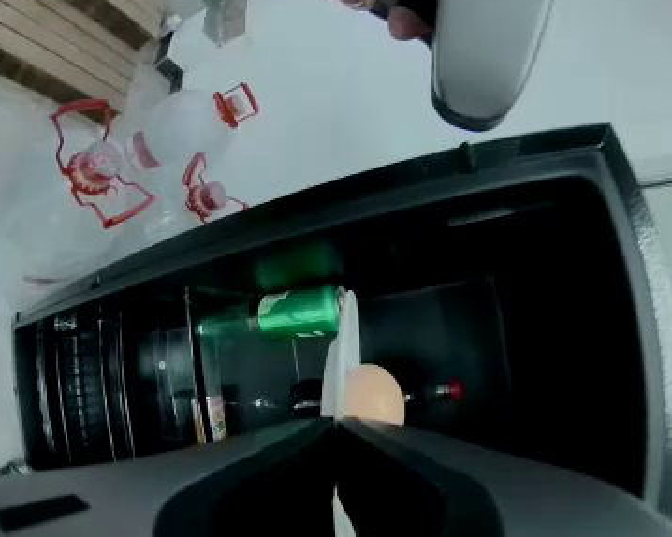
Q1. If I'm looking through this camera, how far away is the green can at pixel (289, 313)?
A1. 354 mm

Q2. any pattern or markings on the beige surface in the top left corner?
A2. Yes, it has dark stripes running across it.

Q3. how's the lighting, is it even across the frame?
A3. No, the white floor is bright while the inside of the black compartment is quite dark.

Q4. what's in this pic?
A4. A gripper's dark jaws reach over an open black compartment holding a green can, an egg-like object and a few other items, with clear plastic bottles with red handles on the white floor beside it.

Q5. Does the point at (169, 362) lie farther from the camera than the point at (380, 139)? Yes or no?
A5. no

